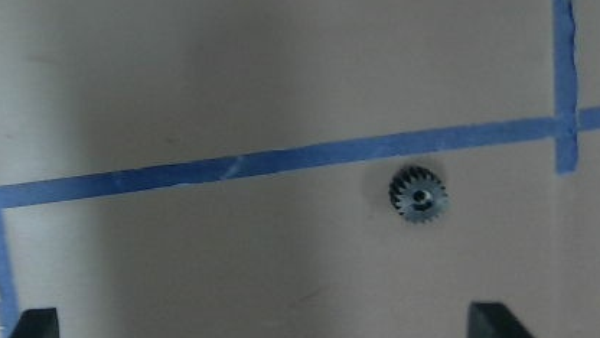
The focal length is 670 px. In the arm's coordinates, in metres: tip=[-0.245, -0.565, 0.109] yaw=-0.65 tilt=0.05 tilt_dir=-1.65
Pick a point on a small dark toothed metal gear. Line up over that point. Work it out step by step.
Small dark toothed metal gear: pixel (416, 191)
Spot straight below the gripper: (231, 174)
Offset right in the picture ≈ 0.076 m
Offset up in the picture ≈ -0.010 m
Picture right, in the arm's axes = (cos(yaw), sin(yaw)) = (cos(-0.65), sin(-0.65)) = (0.796, -0.605)
Picture up, in the arm's axes = (-sin(yaw), cos(yaw)) = (0.605, 0.796)
Move = offset right × picture right + offset up × picture up = 0.076 × (0.796, -0.605) + (-0.010) × (0.605, 0.796) = (0.054, -0.054) m
Target = tip + move = (-0.245, -0.565) + (0.054, -0.054) = (-0.191, -0.619) m
Length of the move = √(0.054² + (-0.054)²) = 0.076 m
Lined up to begin with (within 0.02 m)? 0.076 ≥ 0.02, so no
